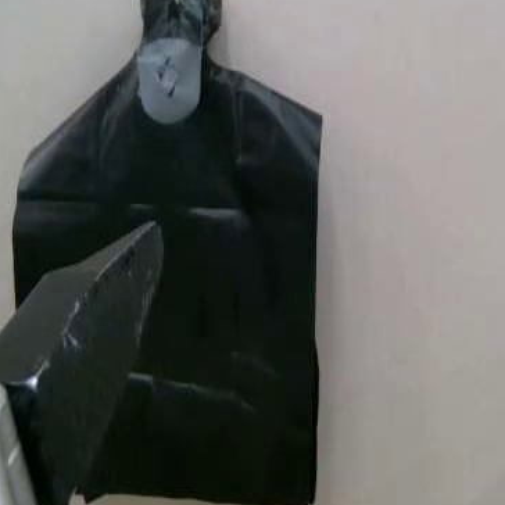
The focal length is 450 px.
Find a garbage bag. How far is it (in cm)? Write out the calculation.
Pixel: (214, 423)
Opposite edges: (13, 238), (315, 241)
Apparent span = sqrt((315 - 13)**2 + (241 - 238)**2) = 302 px
Physical span ~ 29.4 cm
Distance from the camera = focal length * physical span / apparent span = 450 * 29.4 / 302 = 43.8 cm
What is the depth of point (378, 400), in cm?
50.2
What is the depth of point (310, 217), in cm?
41.5
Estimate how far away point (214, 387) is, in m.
0.455
